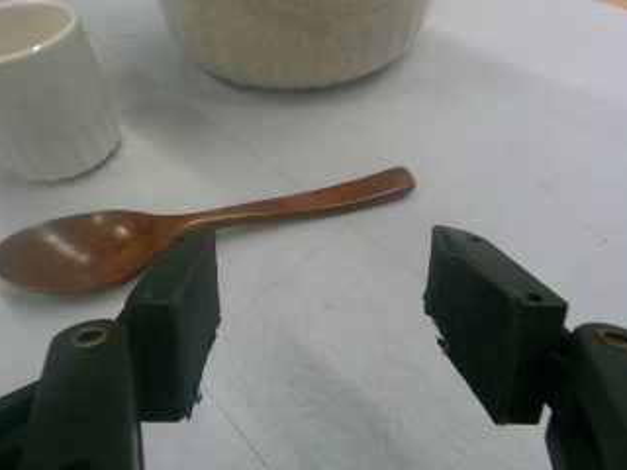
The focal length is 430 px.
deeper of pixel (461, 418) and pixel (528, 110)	Pixel (528, 110)
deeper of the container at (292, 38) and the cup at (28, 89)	The container
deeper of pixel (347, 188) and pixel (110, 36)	Pixel (110, 36)
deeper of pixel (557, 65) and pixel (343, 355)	Pixel (557, 65)
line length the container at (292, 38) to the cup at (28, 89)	12.4 centimeters
